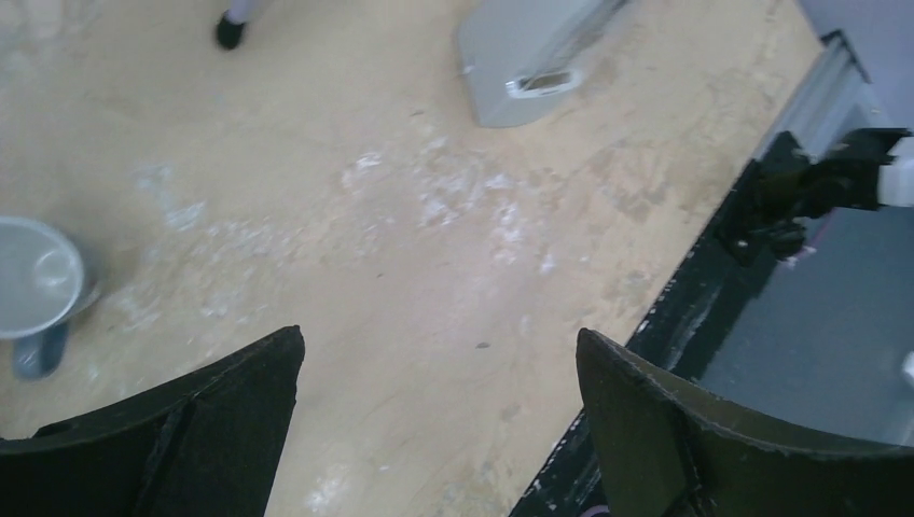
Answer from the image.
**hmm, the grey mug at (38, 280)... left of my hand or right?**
left

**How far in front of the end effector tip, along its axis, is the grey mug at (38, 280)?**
0.129 m

